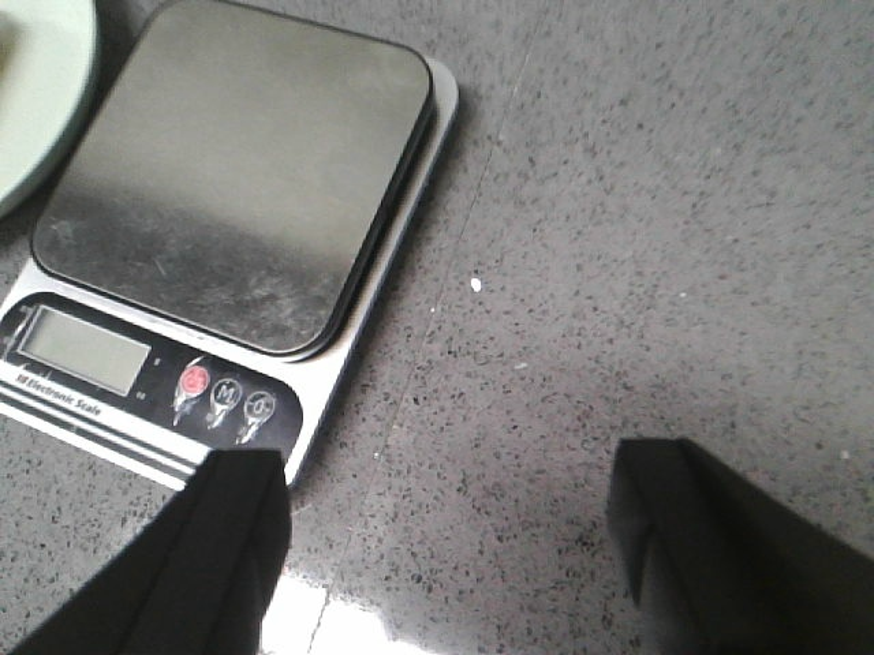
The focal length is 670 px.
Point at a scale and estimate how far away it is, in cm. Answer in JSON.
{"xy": [220, 228], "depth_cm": 26.9}
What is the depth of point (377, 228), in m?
0.266
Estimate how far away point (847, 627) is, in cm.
6.8
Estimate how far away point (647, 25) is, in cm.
32.2
